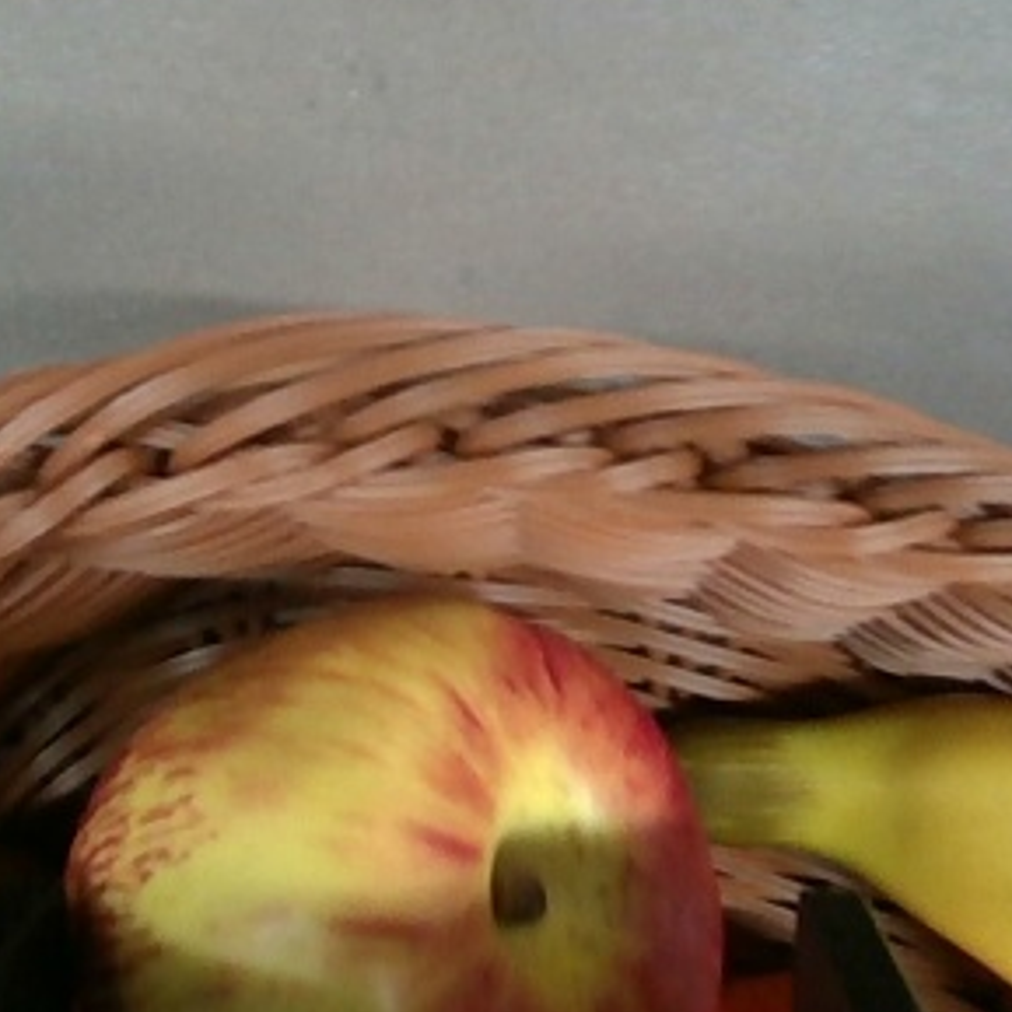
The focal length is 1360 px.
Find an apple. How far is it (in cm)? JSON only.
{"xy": [337, 943], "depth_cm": 12.8}
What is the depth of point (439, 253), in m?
0.193
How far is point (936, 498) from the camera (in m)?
0.141
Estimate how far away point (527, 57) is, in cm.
18.7
